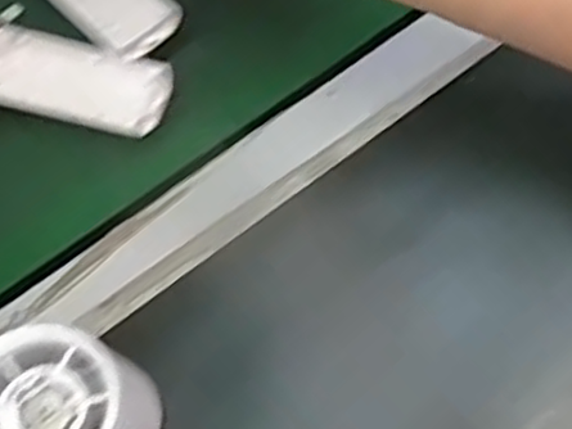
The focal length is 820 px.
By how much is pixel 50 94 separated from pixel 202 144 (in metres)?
0.067

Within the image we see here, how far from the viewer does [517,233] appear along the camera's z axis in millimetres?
442

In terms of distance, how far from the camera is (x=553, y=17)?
28.8 cm

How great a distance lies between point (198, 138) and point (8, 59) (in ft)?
0.283

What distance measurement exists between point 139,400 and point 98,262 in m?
0.069

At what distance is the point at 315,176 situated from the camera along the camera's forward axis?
0.390 metres

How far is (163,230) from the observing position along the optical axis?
391 mm

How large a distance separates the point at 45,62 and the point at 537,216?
0.253m

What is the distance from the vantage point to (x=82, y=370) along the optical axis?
316 millimetres

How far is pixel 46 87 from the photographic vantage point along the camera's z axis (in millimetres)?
395

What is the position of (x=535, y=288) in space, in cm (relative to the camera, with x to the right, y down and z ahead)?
(14.1, 4.2, 44.7)

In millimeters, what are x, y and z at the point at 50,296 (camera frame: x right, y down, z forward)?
(-98, 36, 380)

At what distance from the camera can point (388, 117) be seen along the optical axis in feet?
1.275

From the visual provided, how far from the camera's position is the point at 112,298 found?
14.94 inches

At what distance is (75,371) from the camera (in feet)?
1.036

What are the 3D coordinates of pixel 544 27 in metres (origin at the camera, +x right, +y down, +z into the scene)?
(0.094, -0.069, 0.292)
